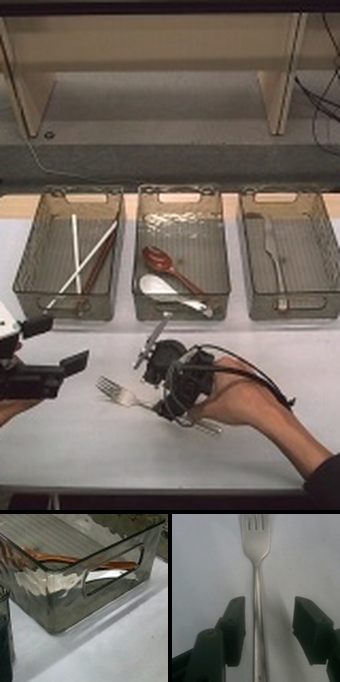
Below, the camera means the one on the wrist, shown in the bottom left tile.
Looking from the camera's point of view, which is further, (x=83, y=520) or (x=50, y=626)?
(x=83, y=520)

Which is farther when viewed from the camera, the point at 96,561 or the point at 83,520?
the point at 83,520

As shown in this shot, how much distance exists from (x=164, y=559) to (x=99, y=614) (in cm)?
13.8

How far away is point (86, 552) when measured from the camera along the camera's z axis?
0.407 metres

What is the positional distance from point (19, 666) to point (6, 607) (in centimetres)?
6.9

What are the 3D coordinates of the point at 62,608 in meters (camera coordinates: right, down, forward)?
(-0.018, 0.010, 0.282)

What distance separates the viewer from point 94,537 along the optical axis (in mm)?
424

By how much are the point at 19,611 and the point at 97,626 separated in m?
0.081

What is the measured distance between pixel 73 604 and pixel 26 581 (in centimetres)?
4.6

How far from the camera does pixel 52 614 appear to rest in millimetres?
282

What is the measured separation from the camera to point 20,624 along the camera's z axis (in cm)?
31.1

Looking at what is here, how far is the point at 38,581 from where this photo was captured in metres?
0.269

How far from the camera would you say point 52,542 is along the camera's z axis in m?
0.421

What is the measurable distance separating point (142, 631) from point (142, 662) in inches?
1.50

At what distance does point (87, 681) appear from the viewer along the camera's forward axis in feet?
0.869

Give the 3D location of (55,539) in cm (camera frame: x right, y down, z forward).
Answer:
(-3.7, -7.8, 42.7)

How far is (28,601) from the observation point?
303 mm

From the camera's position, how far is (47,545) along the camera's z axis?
41.4 cm

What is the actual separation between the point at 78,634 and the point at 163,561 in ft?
0.557

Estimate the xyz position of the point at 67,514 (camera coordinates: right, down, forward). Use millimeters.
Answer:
(-23, -117, 449)
